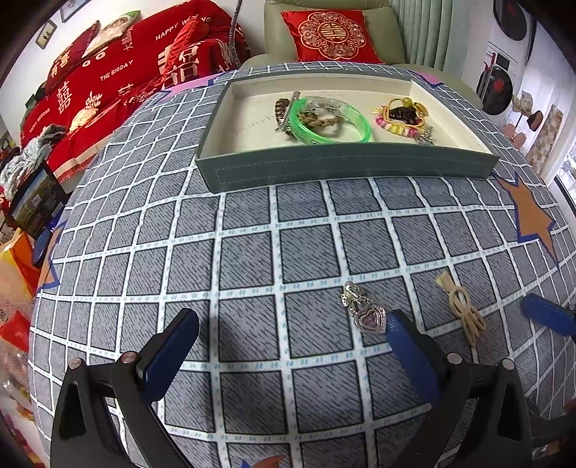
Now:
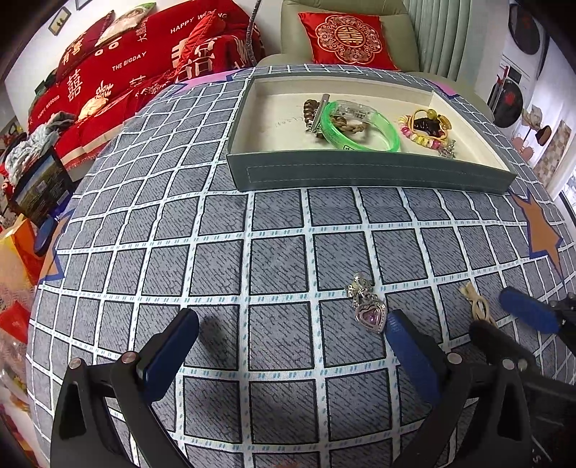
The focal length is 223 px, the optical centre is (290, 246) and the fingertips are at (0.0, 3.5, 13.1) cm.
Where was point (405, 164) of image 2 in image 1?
[376, 153]
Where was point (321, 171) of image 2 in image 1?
[289, 167]
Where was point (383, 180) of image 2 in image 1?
[353, 171]
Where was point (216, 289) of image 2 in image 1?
[190, 286]
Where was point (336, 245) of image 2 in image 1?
[301, 239]
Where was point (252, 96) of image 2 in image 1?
[229, 99]
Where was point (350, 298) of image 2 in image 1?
[315, 290]
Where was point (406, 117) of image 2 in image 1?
[381, 107]
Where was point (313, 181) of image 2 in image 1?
[280, 177]
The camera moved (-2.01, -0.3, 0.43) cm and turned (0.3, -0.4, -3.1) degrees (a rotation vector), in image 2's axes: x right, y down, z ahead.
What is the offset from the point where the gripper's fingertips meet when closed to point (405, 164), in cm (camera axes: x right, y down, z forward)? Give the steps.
Match in image 1: (376, 153)
Lens distortion: too large to triangulate
Depth by eye: about 14.0 cm
Right of the camera: about 8.5 cm
Down from the camera: about -6.0 cm
Offset = (right, down, depth) - fingertips = (8.5, -6.0, 14.0) - (0.0, 3.5, 13.1) = (8.5, -9.5, 0.9) cm
Between the fingers? no
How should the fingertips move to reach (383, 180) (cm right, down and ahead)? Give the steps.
Match in image 1: (353, 171)
Lens distortion: too large to triangulate
Depth by eye: about 15.6 cm
Right of the camera: about 7.2 cm
Down from the camera: about -5.1 cm
Offset = (right, down, depth) - fingertips = (7.2, -5.1, 15.6) - (0.0, 3.5, 13.1) = (7.2, -8.6, 2.5) cm
Between the fingers? no
